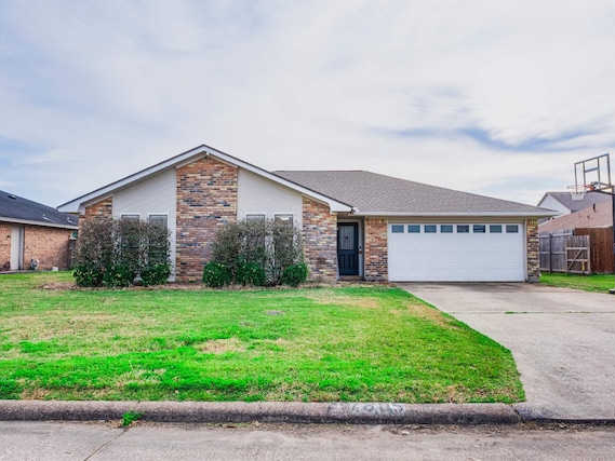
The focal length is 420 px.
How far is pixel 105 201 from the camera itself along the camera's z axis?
14796 mm

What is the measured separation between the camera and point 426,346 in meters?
5.43

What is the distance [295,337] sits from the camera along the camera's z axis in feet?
19.3

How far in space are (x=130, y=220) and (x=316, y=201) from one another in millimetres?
6095

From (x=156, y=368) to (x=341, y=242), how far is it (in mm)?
12788

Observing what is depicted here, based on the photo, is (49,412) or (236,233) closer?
(49,412)

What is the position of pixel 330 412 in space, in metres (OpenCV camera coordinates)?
(0.19, 1.55, 3.55)

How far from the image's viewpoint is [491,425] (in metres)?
3.48

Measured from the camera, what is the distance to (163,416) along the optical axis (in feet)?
11.6

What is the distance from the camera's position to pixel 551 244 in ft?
72.6

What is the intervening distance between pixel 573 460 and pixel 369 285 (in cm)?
1080

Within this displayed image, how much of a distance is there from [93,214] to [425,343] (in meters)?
13.1

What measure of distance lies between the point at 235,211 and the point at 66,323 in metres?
8.19

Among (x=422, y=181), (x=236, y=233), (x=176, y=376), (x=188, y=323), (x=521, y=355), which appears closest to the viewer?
(x=176, y=376)

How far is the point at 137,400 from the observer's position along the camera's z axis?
372 centimetres

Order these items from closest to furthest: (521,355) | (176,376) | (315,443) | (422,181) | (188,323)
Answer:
(315,443), (176,376), (521,355), (188,323), (422,181)

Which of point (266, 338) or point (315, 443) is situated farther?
point (266, 338)

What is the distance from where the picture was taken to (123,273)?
1280 cm

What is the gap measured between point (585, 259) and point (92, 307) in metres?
20.4

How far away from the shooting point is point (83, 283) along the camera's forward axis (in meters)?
12.9

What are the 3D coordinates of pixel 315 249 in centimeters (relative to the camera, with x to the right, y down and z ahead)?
(26, 68, 1460)

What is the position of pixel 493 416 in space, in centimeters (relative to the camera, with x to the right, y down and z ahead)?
(157, 157, 352)

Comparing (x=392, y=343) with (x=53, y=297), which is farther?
(x=53, y=297)
